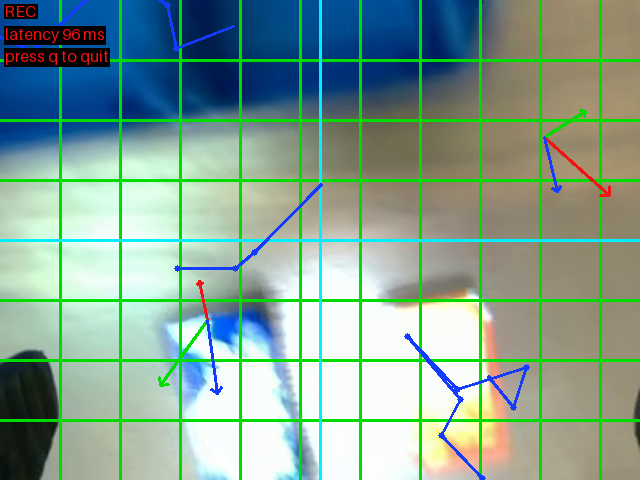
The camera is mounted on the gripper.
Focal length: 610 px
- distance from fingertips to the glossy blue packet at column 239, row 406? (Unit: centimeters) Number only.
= 17.1
